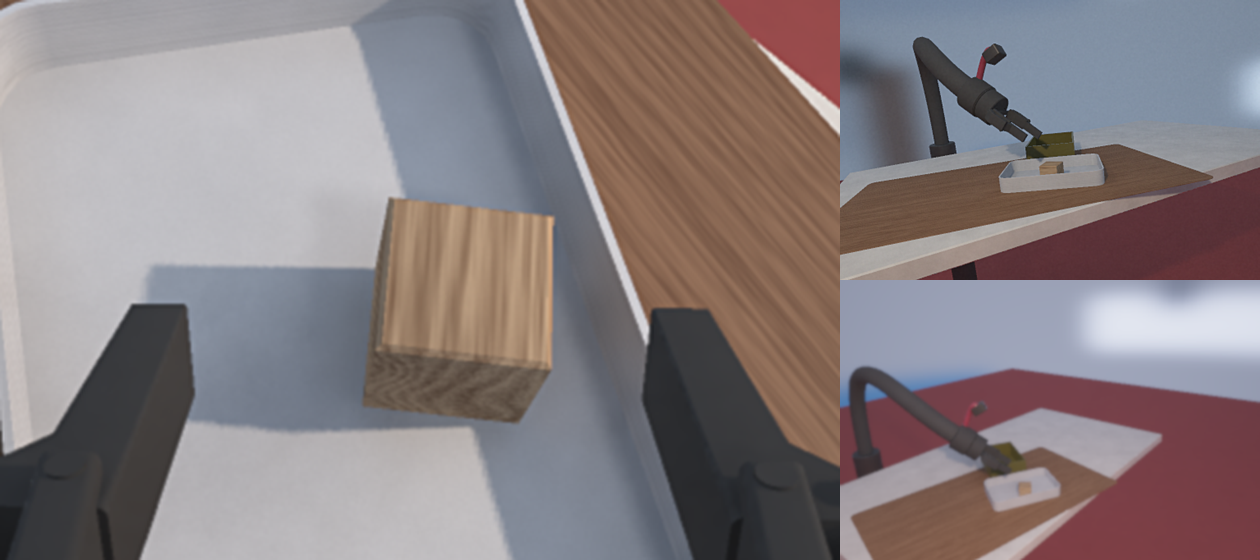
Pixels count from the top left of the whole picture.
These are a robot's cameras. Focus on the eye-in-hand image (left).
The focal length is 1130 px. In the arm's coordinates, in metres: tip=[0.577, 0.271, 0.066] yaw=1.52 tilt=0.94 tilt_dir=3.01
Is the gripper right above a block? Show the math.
Block: pixel (460, 310)
Where the gripper would land, going straight down: (369, 503)
Gap right in the picture: about 0.014 m
Gap up in the picture: about 0.030 m
Picture right, in the arm's axes = (cos(yaw), sin(yaw)) = (cos(1.52), sin(1.52)) = (0.051, 0.999)
Picture up, in the arm's axes = (-sin(yaw), cos(yaw)) = (-0.999, 0.051)
Move = gap right * picture right + gap up * picture up = 0.014 * (0.051, 0.999) + 0.030 * (-0.999, 0.051) = (-0.029, 0.016) m
New position = tip + move = (0.577, 0.271) + (-0.029, 0.016) = (0.548, 0.287) m
Length of the move = sqrt((-0.029)^2 + 0.016^2) = 0.033 m
Lined up (within 0.02 m)? 0.033 >= 0.02, so no
